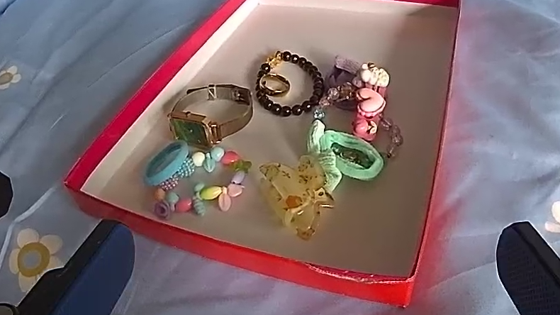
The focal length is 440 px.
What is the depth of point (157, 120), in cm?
31.4
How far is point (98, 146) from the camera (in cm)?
26.5
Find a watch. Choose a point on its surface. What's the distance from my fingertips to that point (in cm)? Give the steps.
Where the fingertips would meet: pixel (316, 217), depth: about 12.9 cm
Watch: pixel (198, 130), depth: about 28.2 cm
Forward = object depth - fingertip depth = 28.2 - 12.9 = 15.3 cm
Right of the fingertips: about -7.6 cm
Down from the fingertips: about -1.5 cm
Total distance = sqrt(forward^2 + right^2 + down^2) = sqrt(15.3^2 + (-7.6)^2 + (-1.5)^2) = 17.1 cm
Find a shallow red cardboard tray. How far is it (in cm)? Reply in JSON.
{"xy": [368, 245], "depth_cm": 21.4}
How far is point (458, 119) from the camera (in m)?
0.28
